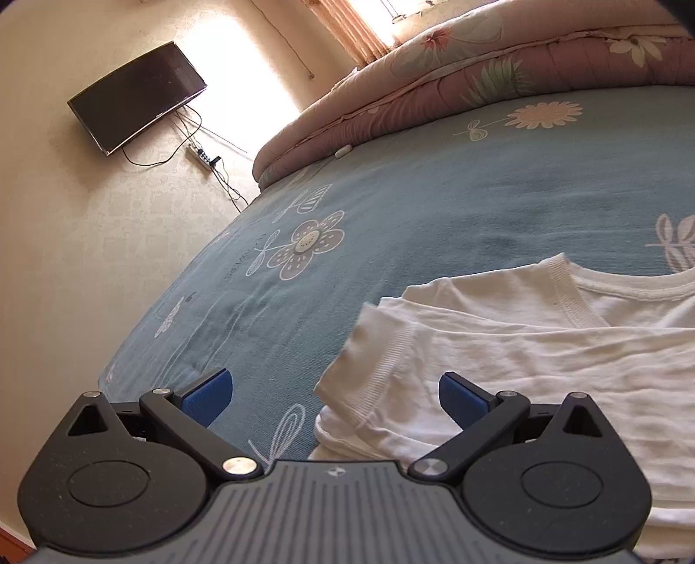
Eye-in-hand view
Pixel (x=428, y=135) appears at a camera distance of 61.6 centimetres.
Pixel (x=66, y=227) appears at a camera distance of 116.4 centimetres.
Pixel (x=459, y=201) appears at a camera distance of 36.5 centimetres.
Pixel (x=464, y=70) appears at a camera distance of 54.4 centimetres.
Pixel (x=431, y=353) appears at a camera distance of 23.3 centimetres.
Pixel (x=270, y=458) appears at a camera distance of 25.6 centimetres.
